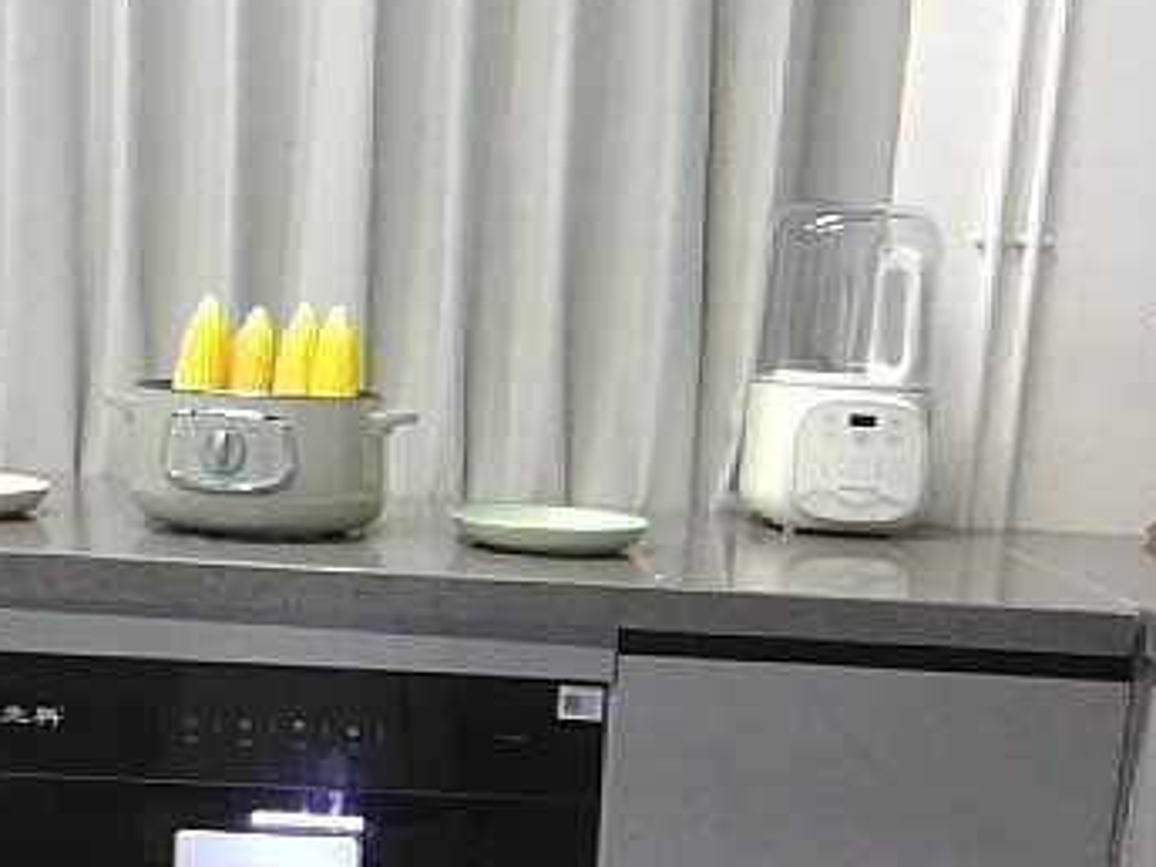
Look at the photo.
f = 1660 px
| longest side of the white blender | 0.36 meters |
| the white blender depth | 1.84 meters |
